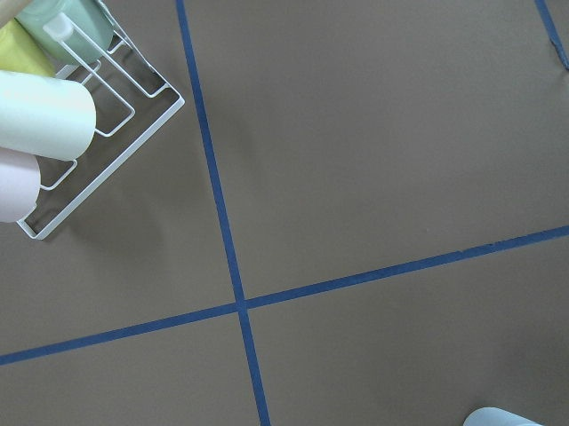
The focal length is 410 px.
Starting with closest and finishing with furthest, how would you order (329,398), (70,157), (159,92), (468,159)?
(70,157)
(329,398)
(468,159)
(159,92)

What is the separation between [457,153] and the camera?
1.446ft

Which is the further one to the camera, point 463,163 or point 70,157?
point 463,163

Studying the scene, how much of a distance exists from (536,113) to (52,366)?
0.583 meters

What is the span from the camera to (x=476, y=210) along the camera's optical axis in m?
0.430

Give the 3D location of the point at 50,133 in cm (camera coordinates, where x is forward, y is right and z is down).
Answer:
(35.3, -20.1, -7.0)

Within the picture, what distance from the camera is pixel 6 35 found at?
323 mm

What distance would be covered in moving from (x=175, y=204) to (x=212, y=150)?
2.84 inches

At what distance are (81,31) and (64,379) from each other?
1.134 feet

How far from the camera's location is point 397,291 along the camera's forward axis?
423 mm

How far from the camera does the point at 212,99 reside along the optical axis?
0.469 meters

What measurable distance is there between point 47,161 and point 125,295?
0.178m

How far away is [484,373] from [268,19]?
17.59 inches

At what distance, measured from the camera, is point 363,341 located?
1.372 feet

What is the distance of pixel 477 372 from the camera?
0.406 meters

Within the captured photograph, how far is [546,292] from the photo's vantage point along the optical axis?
413 millimetres

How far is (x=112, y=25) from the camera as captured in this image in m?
0.410

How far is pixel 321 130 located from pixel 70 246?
30.4cm

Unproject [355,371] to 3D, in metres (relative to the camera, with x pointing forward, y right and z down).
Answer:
(0.414, 0.070, 0.157)

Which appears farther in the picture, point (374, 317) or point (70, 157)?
point (374, 317)

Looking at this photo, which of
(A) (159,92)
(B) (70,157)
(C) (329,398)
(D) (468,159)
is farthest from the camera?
(A) (159,92)

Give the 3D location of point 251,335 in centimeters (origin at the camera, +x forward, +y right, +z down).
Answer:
(42.7, -3.5, 12.4)

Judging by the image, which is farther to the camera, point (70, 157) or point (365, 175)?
point (365, 175)
